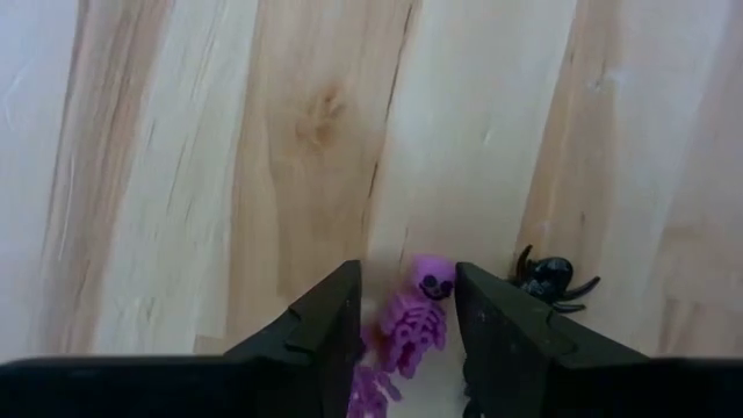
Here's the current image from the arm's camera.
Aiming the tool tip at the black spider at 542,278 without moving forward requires 4.0 cm right and 0.1 cm down.
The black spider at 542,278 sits 11.2 cm from the camera.
